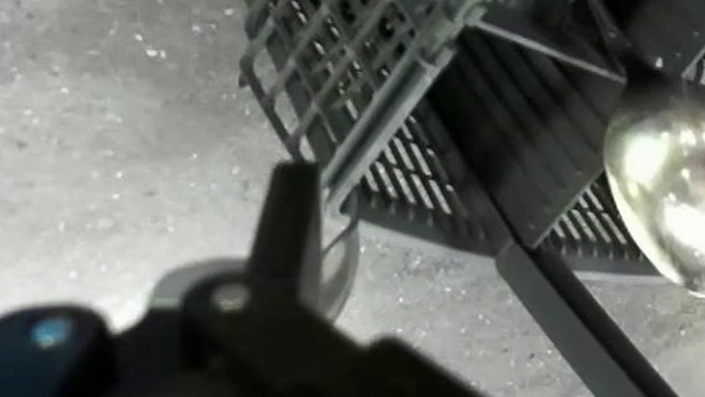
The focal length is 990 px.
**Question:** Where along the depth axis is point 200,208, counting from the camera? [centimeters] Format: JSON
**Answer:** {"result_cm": 40.0}

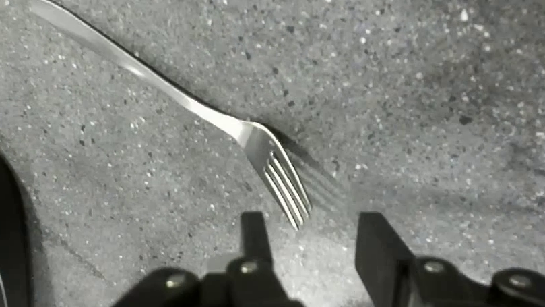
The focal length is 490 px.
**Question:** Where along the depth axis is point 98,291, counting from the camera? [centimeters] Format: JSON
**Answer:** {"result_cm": 36.5}

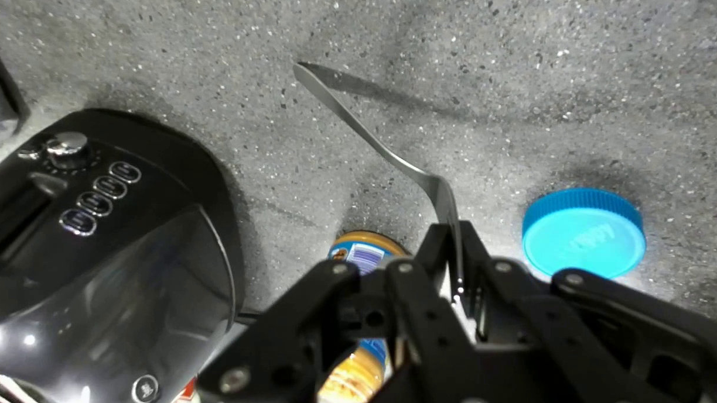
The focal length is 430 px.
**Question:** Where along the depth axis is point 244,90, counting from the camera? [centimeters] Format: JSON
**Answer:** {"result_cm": 29.8}

